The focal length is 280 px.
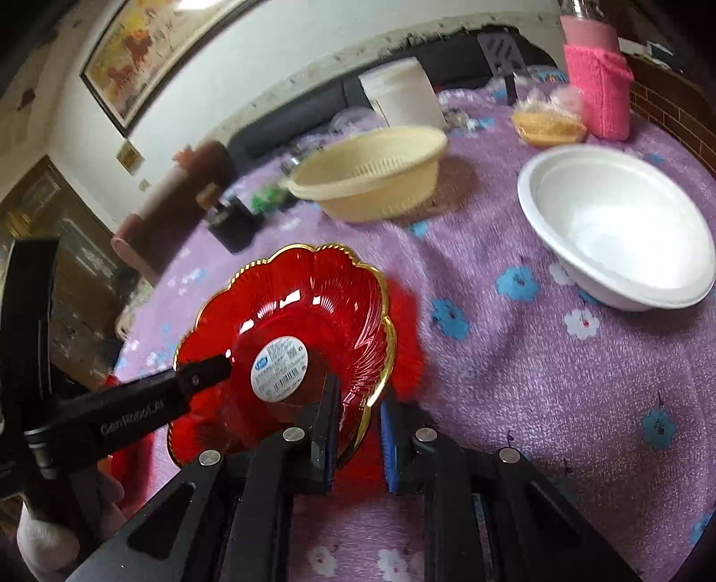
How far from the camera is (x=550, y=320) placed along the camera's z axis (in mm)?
120

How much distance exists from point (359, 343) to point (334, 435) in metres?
0.065

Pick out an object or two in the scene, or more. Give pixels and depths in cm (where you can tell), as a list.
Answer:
- cream bowl (371,178): 17.4 cm
- loose white bowl (617,228)

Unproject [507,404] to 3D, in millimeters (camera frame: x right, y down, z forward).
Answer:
(72, 45, 110)

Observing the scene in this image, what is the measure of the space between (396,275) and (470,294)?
49 mm

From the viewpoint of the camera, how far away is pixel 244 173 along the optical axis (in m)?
1.407

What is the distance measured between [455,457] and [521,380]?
71mm

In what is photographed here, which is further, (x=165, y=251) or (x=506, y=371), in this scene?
(x=165, y=251)

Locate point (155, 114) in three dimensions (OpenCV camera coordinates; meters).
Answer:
(-1.493, -1.462, 1.260)

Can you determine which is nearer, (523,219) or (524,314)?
(524,314)

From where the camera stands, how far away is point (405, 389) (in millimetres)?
132

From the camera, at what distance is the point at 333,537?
0.104m

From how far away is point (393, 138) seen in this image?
248mm

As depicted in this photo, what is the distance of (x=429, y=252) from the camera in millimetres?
172

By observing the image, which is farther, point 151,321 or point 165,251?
point 165,251

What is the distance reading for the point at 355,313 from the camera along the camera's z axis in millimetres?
152

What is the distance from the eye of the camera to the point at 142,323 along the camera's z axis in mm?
384

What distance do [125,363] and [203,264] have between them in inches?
8.70
